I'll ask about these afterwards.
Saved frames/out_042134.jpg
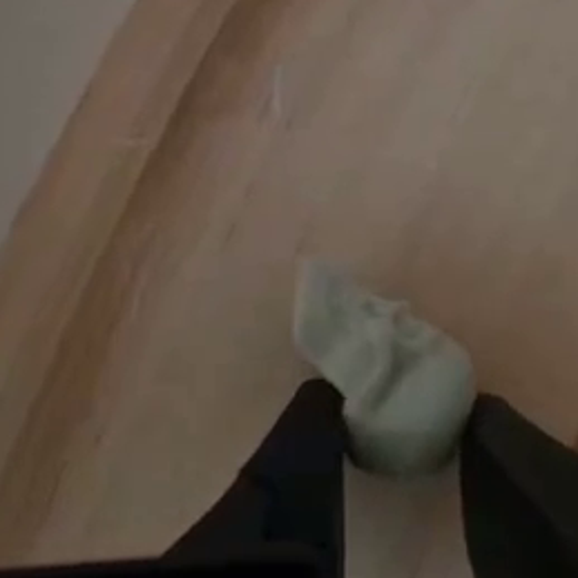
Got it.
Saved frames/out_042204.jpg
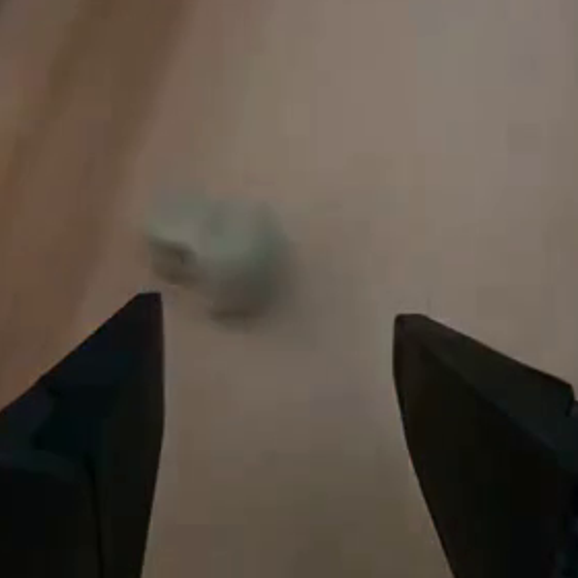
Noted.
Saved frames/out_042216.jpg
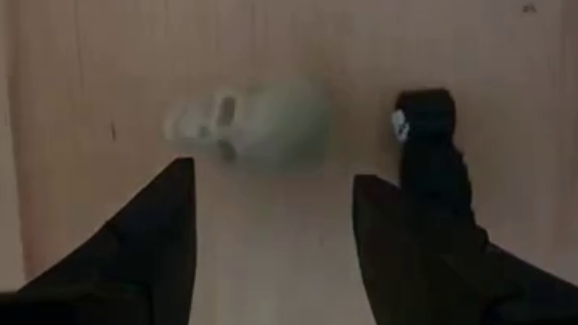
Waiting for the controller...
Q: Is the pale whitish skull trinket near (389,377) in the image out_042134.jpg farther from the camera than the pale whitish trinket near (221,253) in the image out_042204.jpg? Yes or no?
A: no
